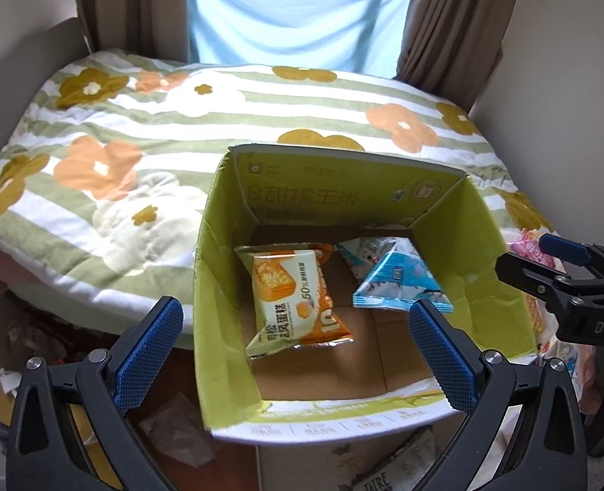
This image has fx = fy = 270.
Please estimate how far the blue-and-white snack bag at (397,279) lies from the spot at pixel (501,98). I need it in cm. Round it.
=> around 136 cm
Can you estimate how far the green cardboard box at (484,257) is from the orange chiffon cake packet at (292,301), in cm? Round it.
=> around 23 cm
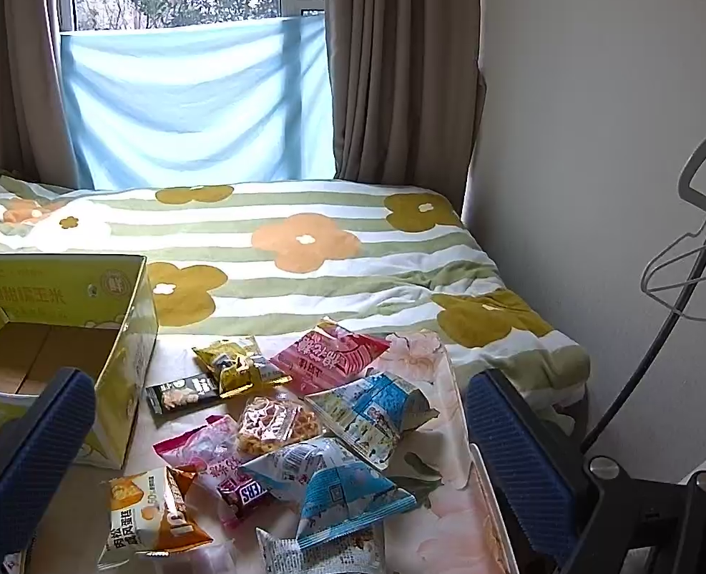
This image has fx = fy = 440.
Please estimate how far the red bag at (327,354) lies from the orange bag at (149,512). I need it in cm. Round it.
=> around 27 cm
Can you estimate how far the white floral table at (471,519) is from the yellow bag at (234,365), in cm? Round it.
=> around 32 cm
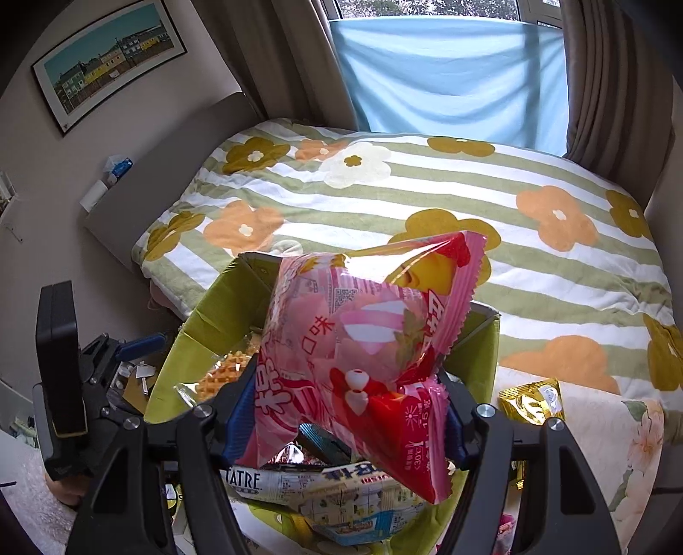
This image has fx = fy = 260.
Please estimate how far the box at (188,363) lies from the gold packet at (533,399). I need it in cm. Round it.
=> around 41 cm
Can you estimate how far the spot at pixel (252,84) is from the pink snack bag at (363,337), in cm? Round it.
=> around 151 cm
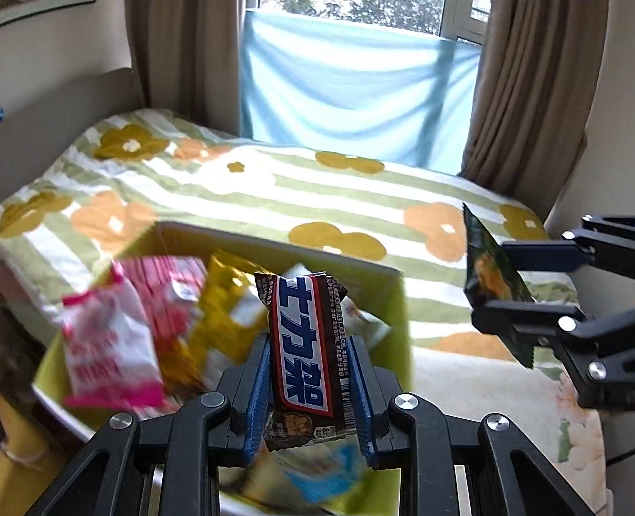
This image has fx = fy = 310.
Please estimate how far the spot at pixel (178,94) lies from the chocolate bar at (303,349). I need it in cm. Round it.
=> around 156 cm
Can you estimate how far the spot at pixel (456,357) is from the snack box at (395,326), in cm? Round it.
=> around 17 cm
